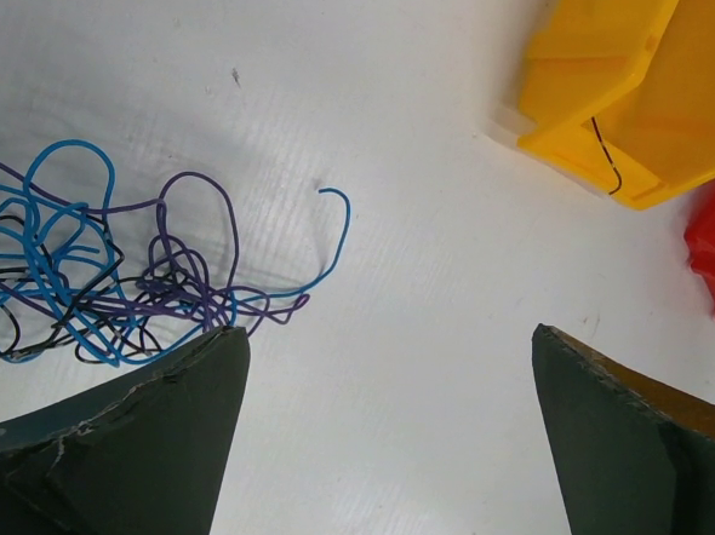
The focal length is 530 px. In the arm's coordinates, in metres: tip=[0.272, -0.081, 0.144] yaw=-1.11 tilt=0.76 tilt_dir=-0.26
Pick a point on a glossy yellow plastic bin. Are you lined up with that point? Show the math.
Glossy yellow plastic bin: pixel (676, 103)
Where the gripper would land, going straight down: (254, 239)
Offset right in the image ≈ 0.261 m
Offset up in the image ≈ 0.058 m
Image right, in the arm's axes = (cos(yaw), sin(yaw)) = (cos(-1.11), sin(-1.11)) = (0.445, -0.896)
Image up, in the arm's axes = (-sin(yaw), cos(yaw)) = (0.896, 0.445)
Move = offset right × image right + offset up × image up = 0.261 × (0.445, -0.896) + 0.058 × (0.896, 0.445) = (0.168, -0.208) m
New position = tip + move = (0.272, -0.081) + (0.168, -0.208) = (0.440, -0.289) m
Distance to move = √(0.168² + (-0.208)²) = 0.267 m
Lined up (within 0.02 m)? 0.267 ≥ 0.02, so no
